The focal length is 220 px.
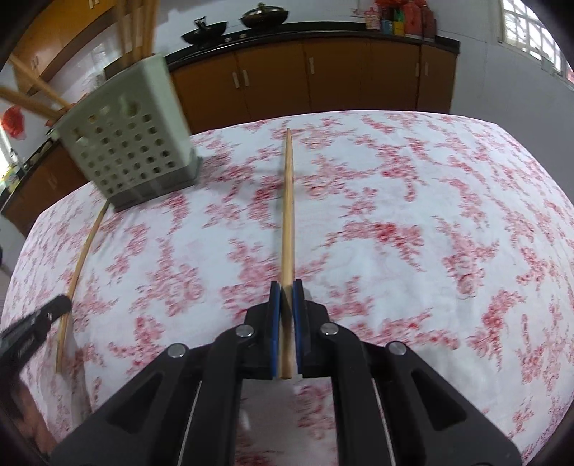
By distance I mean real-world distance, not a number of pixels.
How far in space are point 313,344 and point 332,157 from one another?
0.191 metres

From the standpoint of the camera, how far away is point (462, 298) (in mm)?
108

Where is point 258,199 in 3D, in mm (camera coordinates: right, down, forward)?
(-24, -30, 189)

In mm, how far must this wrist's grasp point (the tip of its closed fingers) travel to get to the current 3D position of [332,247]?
46

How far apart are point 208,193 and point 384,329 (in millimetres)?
190

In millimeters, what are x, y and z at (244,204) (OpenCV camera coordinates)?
(-36, -25, 188)

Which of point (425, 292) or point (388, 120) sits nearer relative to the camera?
point (425, 292)

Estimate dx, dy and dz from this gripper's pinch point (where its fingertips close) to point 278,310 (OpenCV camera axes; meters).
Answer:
(-0.005, -0.002, -0.033)

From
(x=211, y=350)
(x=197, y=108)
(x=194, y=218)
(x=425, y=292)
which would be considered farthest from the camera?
(x=197, y=108)

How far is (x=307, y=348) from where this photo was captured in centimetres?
7.3

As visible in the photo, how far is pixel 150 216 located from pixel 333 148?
21.0cm

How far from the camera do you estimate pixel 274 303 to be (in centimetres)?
9.9

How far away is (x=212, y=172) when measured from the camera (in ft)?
0.749

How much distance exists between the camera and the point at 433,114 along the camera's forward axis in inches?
11.60

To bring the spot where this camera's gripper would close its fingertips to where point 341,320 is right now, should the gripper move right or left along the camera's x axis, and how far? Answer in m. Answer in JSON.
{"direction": "right", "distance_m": 0.031}

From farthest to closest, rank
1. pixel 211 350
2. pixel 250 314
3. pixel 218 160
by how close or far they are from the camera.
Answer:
pixel 218 160, pixel 250 314, pixel 211 350

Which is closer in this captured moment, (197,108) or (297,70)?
(297,70)

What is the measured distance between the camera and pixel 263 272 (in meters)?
0.144

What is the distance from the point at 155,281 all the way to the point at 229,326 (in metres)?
0.075

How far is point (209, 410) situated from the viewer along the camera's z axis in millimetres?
42

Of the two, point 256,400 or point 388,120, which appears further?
point 388,120

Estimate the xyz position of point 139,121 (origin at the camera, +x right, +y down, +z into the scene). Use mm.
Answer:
(-134, -102, 148)

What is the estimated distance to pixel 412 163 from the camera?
0.200 m

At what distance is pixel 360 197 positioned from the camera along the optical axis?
0.177 meters

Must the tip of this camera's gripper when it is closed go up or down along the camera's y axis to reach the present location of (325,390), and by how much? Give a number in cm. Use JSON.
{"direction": "down", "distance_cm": 4.6}

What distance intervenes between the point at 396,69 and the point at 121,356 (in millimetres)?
1680

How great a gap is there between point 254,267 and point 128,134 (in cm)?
17.5
